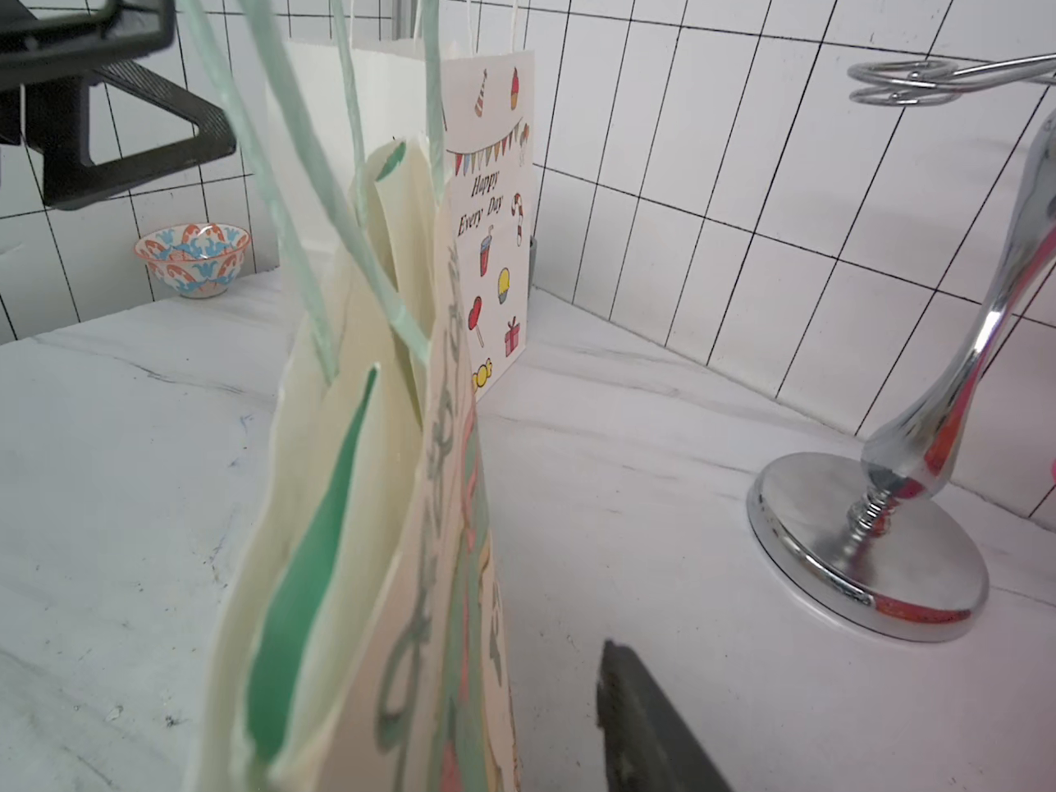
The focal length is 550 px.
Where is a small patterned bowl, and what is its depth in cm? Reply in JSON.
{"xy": [193, 256], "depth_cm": 65.8}
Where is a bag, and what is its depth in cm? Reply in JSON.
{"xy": [357, 752], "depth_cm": 4.4}
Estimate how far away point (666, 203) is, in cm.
60.3
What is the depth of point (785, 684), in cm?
31.7
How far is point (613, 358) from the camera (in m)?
0.598
